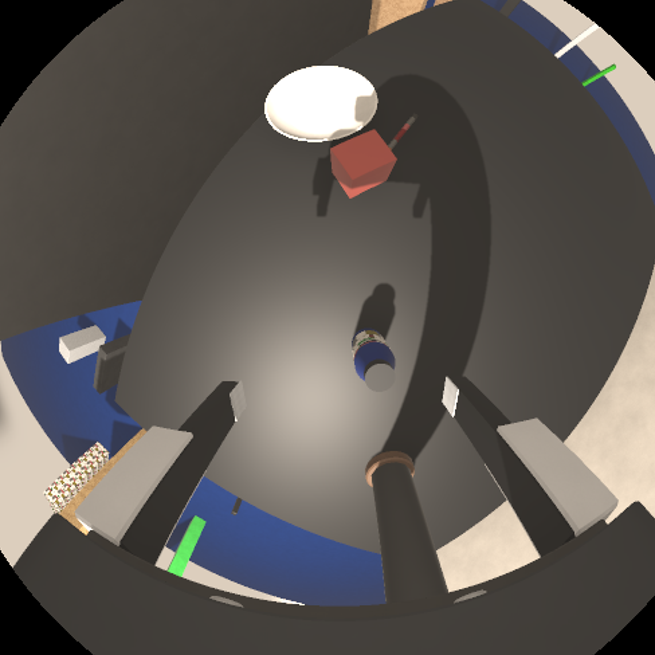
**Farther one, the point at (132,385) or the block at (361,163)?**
My answer is the point at (132,385).

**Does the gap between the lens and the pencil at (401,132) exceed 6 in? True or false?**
true

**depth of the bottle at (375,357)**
24.8 cm or so.

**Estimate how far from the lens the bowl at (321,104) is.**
The bowl at (321,104) sits about 27.4 cm away.

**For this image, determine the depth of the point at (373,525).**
Looks like 44.3 cm.

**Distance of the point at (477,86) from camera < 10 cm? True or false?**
false

